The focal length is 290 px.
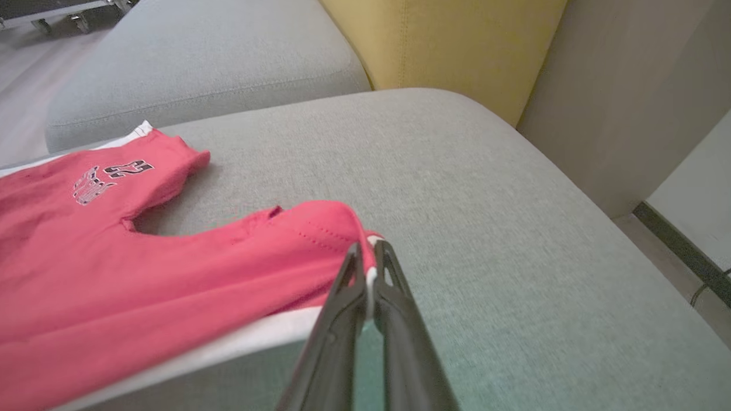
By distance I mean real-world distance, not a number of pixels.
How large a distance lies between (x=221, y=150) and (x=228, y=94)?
0.777 ft

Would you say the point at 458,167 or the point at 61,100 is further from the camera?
the point at 61,100

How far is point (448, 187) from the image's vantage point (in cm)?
24.7

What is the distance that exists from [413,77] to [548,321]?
1.427 ft

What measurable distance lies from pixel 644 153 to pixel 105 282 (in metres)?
0.744

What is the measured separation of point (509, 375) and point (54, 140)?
663 mm

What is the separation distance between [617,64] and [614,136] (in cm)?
10.9

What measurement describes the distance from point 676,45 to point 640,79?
0.190 feet

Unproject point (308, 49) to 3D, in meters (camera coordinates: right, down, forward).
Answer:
(-0.100, -0.275, 0.529)

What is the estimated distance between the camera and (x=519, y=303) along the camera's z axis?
176mm

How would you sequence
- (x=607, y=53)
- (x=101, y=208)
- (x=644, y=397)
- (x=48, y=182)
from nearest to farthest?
(x=644, y=397)
(x=101, y=208)
(x=48, y=182)
(x=607, y=53)

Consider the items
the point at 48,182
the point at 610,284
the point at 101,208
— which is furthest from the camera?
the point at 48,182

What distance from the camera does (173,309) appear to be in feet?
0.435

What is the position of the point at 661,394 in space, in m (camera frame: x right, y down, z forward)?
(0.159, 0.101, 0.138)

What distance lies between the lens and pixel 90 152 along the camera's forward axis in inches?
10.51

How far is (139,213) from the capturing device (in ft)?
0.726

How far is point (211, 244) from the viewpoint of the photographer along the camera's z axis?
0.574ft

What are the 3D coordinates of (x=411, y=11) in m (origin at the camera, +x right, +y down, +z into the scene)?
(0.066, -0.279, 0.432)

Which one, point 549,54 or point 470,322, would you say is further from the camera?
point 549,54

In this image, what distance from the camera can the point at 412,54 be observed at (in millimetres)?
471

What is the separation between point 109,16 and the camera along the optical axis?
6.586 ft

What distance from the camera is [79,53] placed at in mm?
1588

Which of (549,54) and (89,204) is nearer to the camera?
(89,204)
